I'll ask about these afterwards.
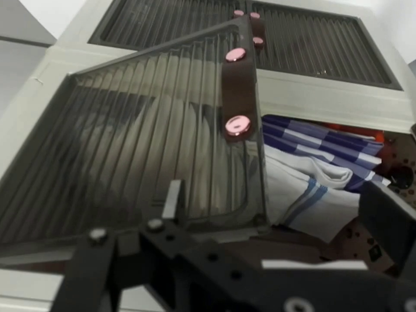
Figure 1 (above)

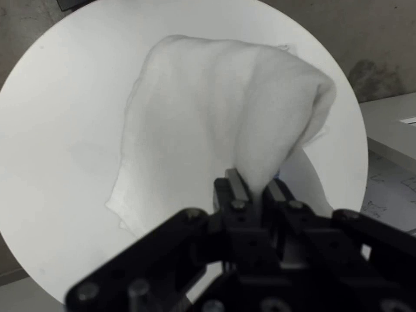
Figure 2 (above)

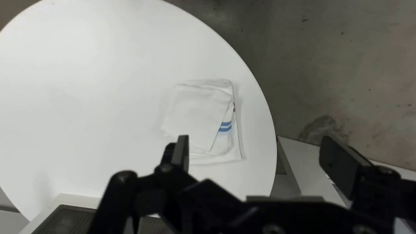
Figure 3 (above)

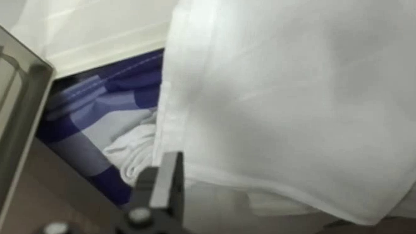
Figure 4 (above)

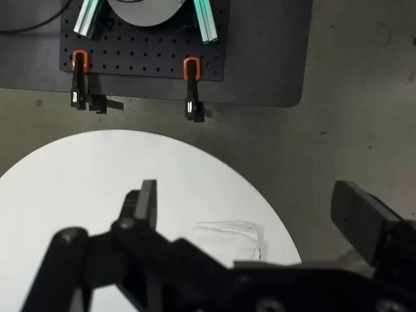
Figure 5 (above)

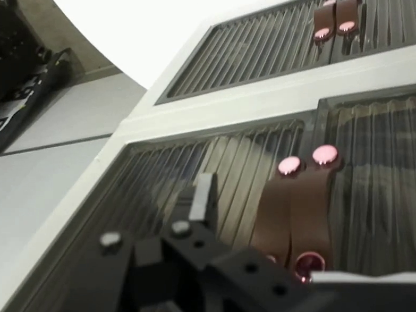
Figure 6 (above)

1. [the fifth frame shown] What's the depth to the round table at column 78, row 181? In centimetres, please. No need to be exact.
77
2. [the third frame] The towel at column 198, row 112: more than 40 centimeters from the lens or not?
Yes.
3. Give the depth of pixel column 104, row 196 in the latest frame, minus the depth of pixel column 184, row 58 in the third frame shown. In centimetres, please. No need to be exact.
-24
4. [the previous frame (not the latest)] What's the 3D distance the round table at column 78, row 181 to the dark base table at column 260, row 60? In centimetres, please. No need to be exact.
52
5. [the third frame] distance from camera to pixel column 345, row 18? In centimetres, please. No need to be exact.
119
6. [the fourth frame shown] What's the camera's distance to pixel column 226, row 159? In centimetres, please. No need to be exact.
26
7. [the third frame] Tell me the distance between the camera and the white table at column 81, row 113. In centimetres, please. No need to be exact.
69
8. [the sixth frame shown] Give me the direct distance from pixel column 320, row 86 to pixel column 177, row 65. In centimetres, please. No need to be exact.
26
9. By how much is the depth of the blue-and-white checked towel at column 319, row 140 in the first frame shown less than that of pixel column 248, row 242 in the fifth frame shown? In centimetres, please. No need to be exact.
38
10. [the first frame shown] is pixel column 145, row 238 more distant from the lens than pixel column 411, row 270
Yes.
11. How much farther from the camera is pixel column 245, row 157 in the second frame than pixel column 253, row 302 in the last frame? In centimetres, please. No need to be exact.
7
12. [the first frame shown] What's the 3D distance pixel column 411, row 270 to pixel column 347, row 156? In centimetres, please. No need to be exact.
28
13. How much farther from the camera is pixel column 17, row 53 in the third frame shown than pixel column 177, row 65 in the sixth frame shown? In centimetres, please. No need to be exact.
12
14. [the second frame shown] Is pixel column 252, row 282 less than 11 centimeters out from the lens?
Yes.
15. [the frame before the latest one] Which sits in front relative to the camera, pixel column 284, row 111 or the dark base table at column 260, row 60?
dark base table at column 260, row 60
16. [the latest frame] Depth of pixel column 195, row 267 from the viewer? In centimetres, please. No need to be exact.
10
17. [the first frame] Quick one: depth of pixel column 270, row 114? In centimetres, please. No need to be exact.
35
